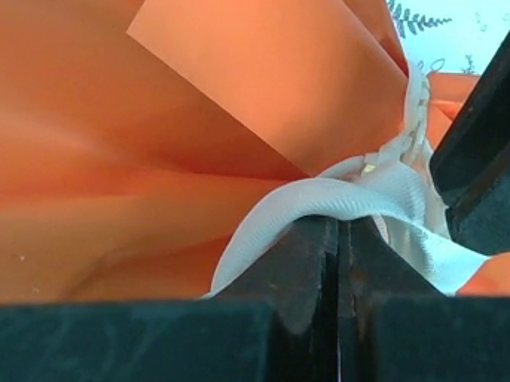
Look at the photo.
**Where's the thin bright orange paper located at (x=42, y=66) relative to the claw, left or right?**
From what I can see, left.

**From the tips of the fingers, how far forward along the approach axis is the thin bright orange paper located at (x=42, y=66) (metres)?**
That'd be 0.007 meters.

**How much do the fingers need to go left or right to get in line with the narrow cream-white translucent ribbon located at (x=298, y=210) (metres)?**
Around 0.008 meters left.

